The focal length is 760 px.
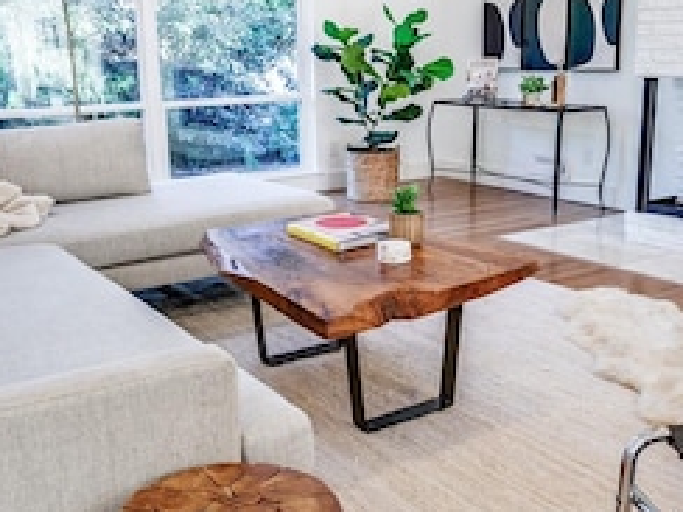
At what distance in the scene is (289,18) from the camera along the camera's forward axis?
570 centimetres

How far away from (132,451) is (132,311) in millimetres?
820

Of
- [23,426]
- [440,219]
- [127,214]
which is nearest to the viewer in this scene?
[23,426]

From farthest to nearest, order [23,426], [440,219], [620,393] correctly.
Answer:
[440,219] > [620,393] > [23,426]

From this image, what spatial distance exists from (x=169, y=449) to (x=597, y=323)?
2166 millimetres

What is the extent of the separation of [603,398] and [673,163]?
2.63 metres

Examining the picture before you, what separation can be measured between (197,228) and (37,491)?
2024 mm

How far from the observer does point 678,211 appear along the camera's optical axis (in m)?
4.12

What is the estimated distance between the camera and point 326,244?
251 centimetres

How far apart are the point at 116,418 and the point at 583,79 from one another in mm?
4722

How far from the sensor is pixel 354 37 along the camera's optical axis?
5526 mm

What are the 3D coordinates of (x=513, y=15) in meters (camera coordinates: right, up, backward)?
(1.26, 1.77, -5.57)

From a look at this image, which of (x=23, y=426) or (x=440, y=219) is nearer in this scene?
(x=23, y=426)

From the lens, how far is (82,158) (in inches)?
137

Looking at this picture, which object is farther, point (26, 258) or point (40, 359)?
point (26, 258)

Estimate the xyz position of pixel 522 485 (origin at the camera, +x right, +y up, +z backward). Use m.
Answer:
(0.46, -0.59, -2.00)

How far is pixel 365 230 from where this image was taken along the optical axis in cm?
259

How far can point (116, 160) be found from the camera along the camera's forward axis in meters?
3.56

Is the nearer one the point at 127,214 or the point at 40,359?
the point at 40,359

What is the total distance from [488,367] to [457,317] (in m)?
0.48

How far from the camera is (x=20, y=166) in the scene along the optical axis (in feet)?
11.0

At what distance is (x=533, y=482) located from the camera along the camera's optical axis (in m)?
2.01

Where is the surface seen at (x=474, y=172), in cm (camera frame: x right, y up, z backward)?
(106, 68, -610)
